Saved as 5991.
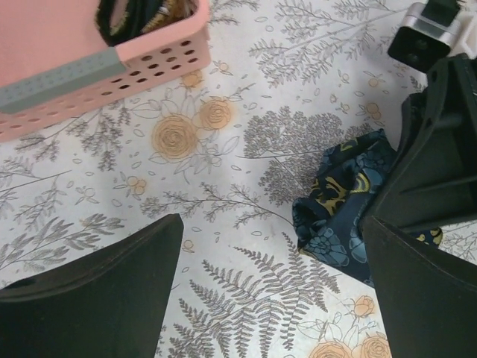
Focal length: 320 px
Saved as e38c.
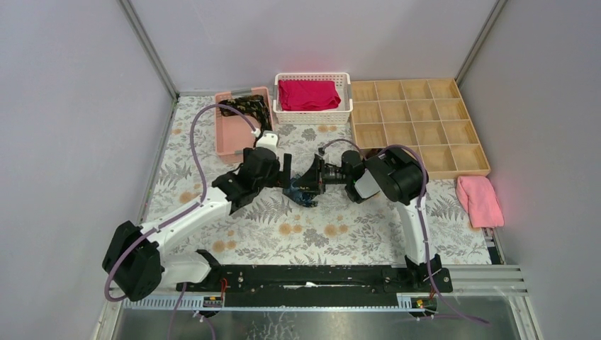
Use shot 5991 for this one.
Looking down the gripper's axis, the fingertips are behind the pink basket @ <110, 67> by four inches.
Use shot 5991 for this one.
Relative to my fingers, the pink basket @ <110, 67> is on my left.
